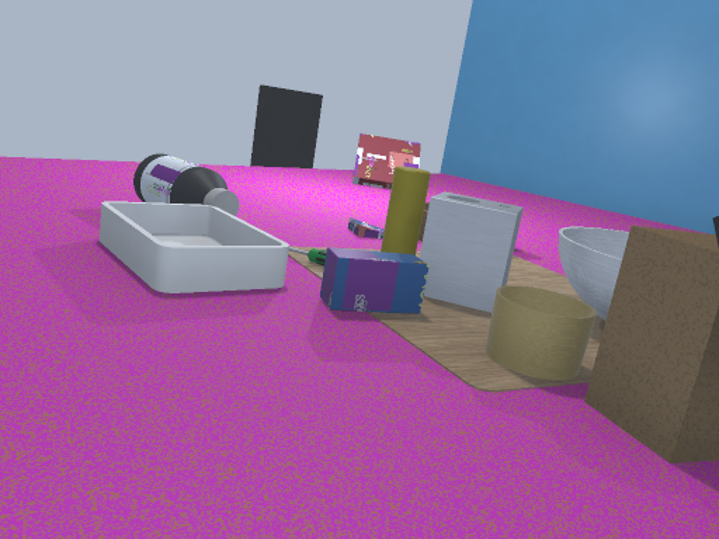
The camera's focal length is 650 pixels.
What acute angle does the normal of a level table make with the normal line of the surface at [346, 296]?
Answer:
90°
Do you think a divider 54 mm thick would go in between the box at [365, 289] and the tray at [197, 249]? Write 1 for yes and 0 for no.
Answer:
0
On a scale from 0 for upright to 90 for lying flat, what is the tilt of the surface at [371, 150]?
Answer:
53°
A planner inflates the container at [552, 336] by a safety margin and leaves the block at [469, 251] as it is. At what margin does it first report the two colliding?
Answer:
60 mm
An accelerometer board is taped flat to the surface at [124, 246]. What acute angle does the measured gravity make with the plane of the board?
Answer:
0°
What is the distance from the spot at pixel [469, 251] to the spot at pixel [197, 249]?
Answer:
199 mm
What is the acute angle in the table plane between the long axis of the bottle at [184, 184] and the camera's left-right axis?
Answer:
46°
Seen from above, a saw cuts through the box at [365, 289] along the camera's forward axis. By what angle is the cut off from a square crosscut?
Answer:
19°
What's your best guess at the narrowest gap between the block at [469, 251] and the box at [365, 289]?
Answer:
28 mm
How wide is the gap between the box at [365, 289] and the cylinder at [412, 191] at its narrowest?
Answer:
76 mm
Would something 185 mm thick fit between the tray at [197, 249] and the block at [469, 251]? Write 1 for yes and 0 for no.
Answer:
0
